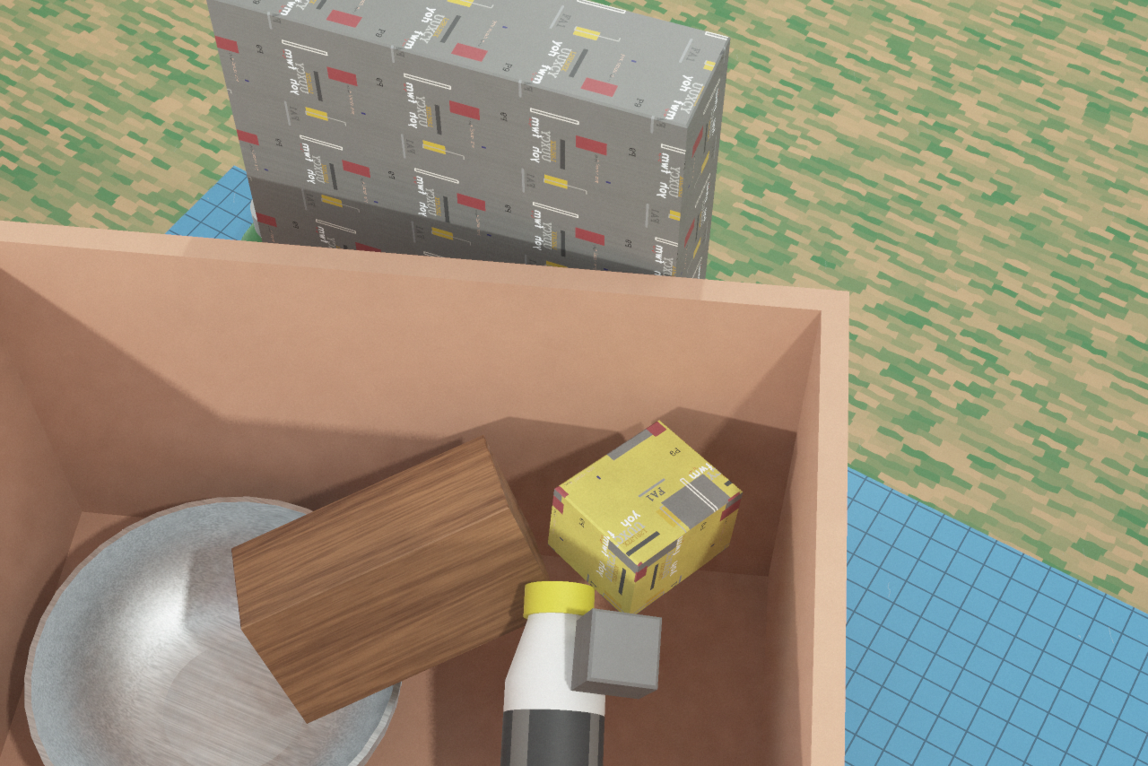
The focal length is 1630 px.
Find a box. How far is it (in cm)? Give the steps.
Pixel: (643, 517)
Opposite edges: (573, 568), (712, 465)
Size in pixels = √((712 − 573)² + (568 − 465)²) = 173 px
Real size ≈ 7.4 cm
Distance = focal length × real size / size in pixels = 1630 × 7.4 / 173 = 69.7 cm
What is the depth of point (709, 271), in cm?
174.7
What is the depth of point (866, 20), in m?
1.98
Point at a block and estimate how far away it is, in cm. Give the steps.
Pixel: (616, 654)
Opposite edges: (574, 650), (658, 657)
Size in pixels = √((658 − 574)² + (657 − 650)²) = 84 px
Real size ≈ 3.5 cm
Distance = focal length × real size / size in pixels = 1630 × 3.5 / 84 = 67.9 cm
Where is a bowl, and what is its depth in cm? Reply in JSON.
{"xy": [176, 657], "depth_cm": 79.7}
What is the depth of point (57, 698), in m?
0.75
